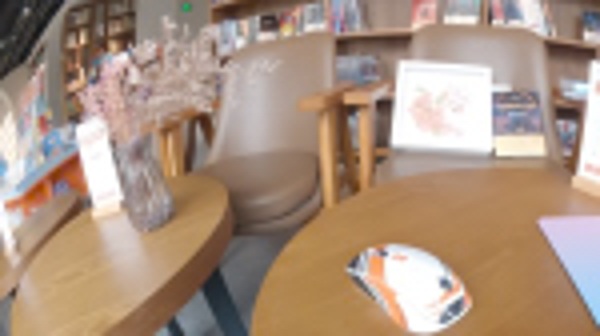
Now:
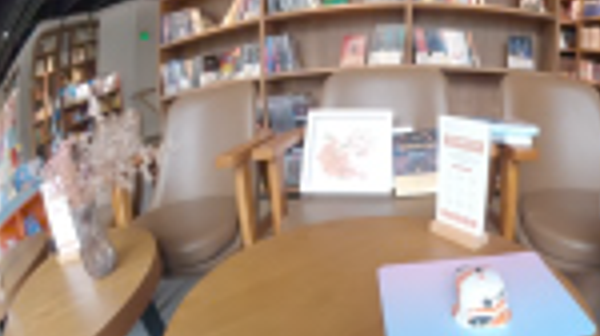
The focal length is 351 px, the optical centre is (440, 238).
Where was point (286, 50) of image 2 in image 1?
[353, 9]
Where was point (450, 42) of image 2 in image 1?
[526, 10]
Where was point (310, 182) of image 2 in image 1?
[401, 135]
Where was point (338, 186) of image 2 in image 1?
[432, 141]
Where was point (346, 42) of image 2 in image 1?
[416, 5]
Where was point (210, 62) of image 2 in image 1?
[267, 21]
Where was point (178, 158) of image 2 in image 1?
[240, 109]
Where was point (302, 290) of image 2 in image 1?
[452, 240]
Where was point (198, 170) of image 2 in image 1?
[265, 122]
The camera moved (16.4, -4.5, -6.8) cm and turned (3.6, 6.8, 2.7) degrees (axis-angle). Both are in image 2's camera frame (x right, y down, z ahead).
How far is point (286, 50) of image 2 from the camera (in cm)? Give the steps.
In image 1: (353, 9)
Lens distortion: too large to triangulate
Estimated depth ~ 165.7 cm
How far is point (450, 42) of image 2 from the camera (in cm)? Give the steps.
In image 1: (526, 10)
Lens distortion: too large to triangulate
Estimated depth ~ 173.0 cm
